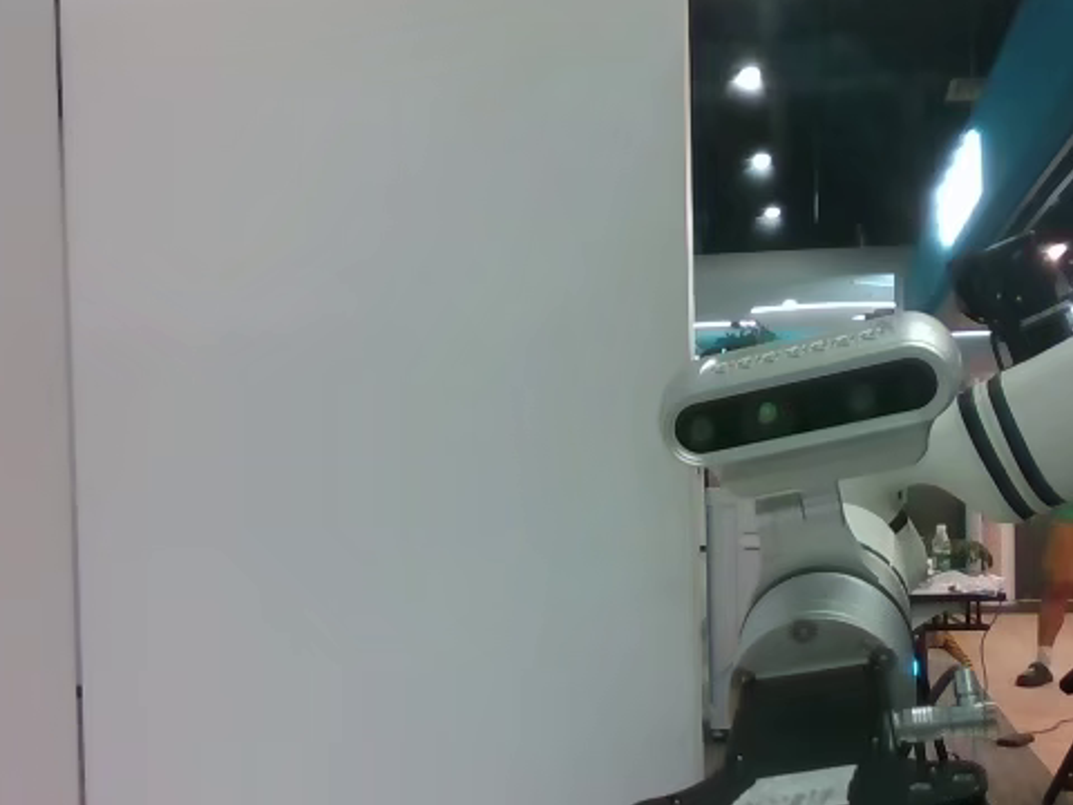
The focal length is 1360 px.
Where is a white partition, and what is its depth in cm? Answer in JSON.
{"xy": [381, 495], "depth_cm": 81.1}
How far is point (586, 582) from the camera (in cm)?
79.1
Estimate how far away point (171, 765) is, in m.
0.85
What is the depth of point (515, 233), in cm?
78.3
